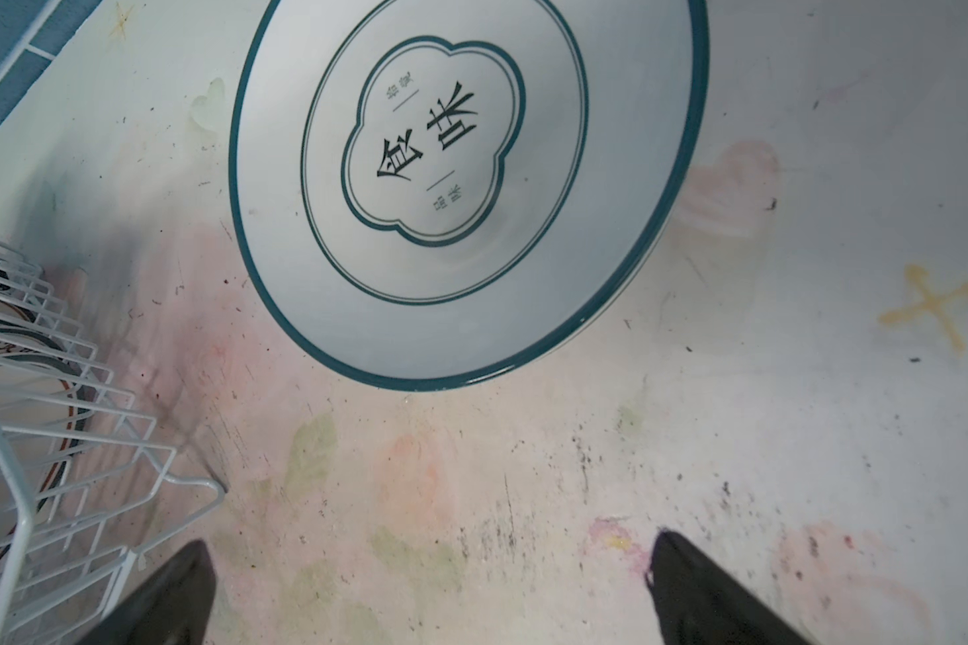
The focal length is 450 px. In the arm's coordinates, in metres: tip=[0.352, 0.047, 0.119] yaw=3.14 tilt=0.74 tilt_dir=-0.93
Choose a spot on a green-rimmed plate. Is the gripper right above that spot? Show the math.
Green-rimmed plate: pixel (468, 129)
Spot straight below the gripper: (543, 457)
Error right in the picture ≈ -0.015 m
Error up in the picture ≈ 0.121 m
Picture right, in the arm's axes = (cos(yaw), sin(yaw)) = (cos(3.14), sin(3.14)) = (-1.000, 0.002)
Picture up, in the arm's axes = (-sin(yaw), cos(yaw)) = (-0.002, -1.000)
Move = error right * picture right + error up * picture up = -0.015 * (-1.000, 0.002) + 0.121 * (-0.002, -1.000) = (0.015, -0.121) m
New position = tip + move = (0.352, 0.047) + (0.015, -0.121) = (0.367, -0.074) m
Length of the move = sqrt(0.015^2 + (-0.121)^2) = 0.122 m
Lined up (within 0.02 m)? 0.122 >= 0.02, so no
